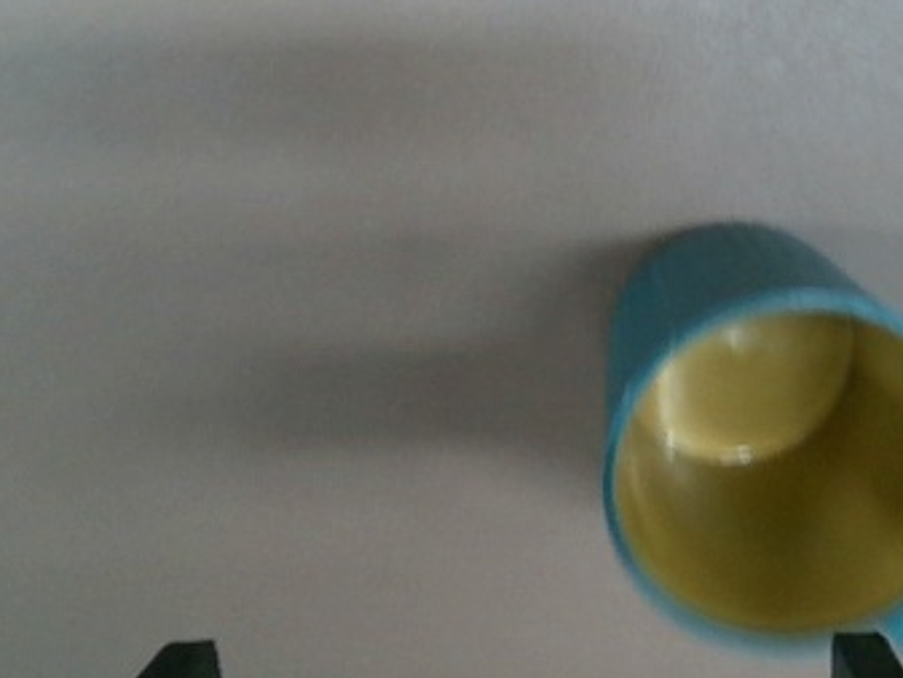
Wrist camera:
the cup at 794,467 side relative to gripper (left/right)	right
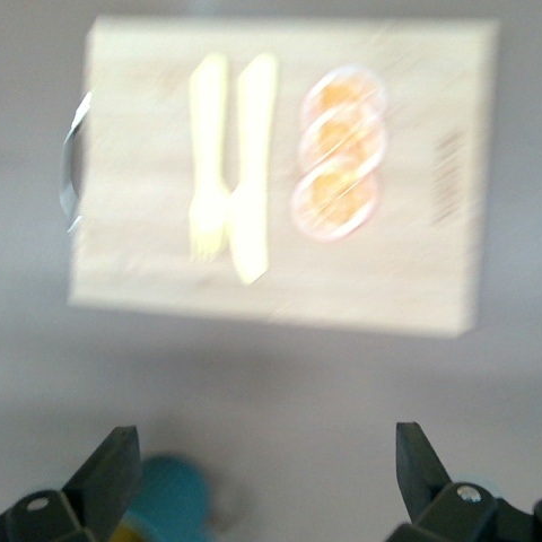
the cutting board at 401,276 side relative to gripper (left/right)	right
